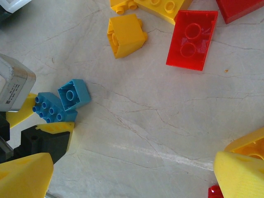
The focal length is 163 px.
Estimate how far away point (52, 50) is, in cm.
24.6
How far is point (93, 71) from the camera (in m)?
0.21
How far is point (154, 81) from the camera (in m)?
0.18
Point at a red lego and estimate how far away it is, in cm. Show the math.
Position in the image: (191, 39)
Opposite edges: (185, 68), (198, 10)
Apparent span = sqrt((198 - 185)^2 + (68 - 10)^2) = 59 px
True span: about 4.7 cm
Distance = focal length * true span / apparent span = 163 * 4.7 / 59 = 13.0 cm
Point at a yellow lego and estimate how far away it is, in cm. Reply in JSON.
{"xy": [126, 35], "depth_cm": 16.1}
